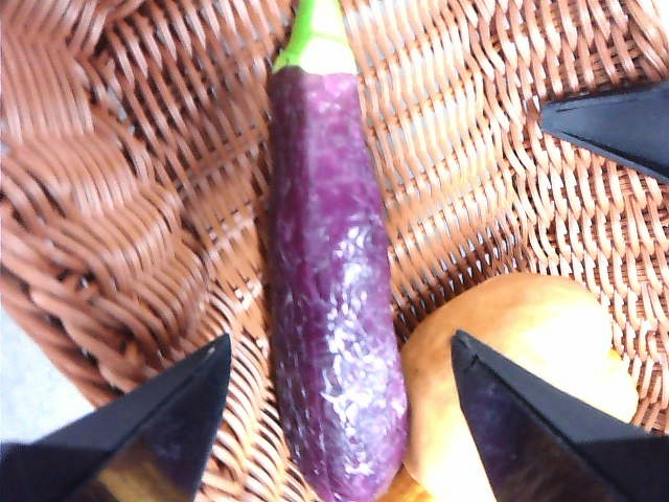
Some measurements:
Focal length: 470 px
Q: In the actual world, the spot at (112, 185) is how far from the eggplant at (335, 303) (mm)? Return JSON.
A: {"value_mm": 82}
Q: How far would I have to move to get from the spot at (144, 55) to the spot at (628, 248) in a straight line (mm)? Return JSON.
A: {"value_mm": 189}
Q: Which one's nearer, the spot at (628, 248) or the spot at (144, 55)? Return JSON.
A: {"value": "spot at (144, 55)"}
Q: From the viewpoint of this shot, is the eggplant at (335, 303) under 200 millimetres away? Return JSON.
A: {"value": true}
